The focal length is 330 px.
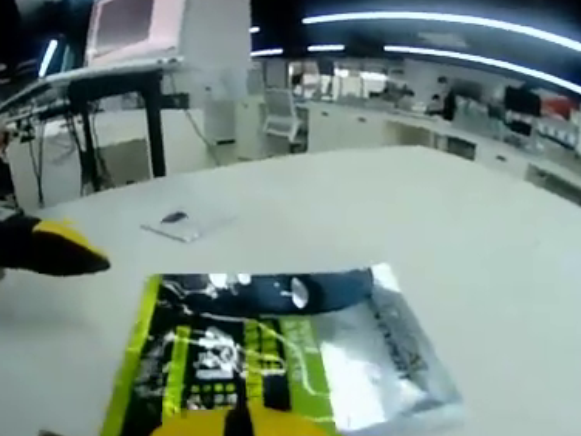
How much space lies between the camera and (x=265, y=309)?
0.608ft

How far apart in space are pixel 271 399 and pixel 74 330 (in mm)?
123

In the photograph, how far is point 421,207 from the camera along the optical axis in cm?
39.6

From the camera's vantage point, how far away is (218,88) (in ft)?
13.620

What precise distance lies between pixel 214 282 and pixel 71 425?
0.418ft

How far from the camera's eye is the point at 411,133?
2670 millimetres

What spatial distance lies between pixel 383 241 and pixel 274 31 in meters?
5.759

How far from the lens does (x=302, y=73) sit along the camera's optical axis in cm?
512.3

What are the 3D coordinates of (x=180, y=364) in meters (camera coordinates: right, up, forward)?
(-0.053, -0.071, 0.140)

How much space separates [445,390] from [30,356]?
8.97 inches

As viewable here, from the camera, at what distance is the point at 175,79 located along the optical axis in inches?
154.13

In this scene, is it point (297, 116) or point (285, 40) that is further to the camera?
point (285, 40)

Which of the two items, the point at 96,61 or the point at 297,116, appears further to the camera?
the point at 297,116

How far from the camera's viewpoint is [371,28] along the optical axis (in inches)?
175.51

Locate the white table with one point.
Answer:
(515, 258)

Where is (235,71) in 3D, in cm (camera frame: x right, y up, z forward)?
(-67.5, 205.3, 417.1)

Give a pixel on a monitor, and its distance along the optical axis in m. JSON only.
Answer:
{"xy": [141, 11], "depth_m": 0.512}

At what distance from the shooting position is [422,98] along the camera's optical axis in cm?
449.7

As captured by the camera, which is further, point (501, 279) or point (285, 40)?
point (285, 40)
